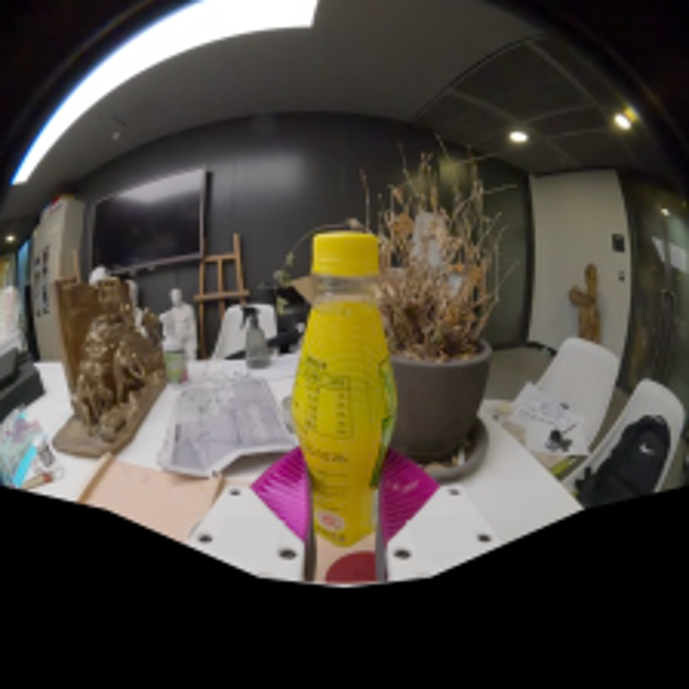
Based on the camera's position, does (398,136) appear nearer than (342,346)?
No

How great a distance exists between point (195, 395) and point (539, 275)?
13.712 ft

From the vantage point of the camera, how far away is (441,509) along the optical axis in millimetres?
83

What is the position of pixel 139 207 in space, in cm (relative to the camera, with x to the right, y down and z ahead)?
(-199.0, -131.9, 174.2)

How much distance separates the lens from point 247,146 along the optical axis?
6.222ft

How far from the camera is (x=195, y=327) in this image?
209.7cm

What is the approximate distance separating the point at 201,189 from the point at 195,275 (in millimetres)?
821

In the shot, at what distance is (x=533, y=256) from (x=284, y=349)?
362.1cm

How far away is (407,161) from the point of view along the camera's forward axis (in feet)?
7.278

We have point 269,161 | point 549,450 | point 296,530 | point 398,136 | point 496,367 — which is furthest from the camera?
point 496,367

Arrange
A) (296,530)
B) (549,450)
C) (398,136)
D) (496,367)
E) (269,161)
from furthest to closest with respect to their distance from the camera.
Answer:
(496,367) → (398,136) → (269,161) → (549,450) → (296,530)

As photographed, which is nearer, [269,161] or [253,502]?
[253,502]

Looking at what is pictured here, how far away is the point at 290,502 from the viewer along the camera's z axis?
0.091m

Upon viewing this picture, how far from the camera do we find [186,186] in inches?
71.34

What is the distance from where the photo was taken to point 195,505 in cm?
30.8

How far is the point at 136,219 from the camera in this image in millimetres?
1771

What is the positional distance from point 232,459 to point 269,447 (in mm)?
70

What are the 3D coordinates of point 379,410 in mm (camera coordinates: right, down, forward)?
(14, 27, 106)

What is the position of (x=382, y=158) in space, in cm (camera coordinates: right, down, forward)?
(37.4, -182.5, 217.4)

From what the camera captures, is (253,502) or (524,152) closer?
(253,502)

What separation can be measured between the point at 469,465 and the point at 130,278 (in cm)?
301.1

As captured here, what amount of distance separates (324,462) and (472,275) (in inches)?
14.57

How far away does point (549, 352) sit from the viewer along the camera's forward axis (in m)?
3.078
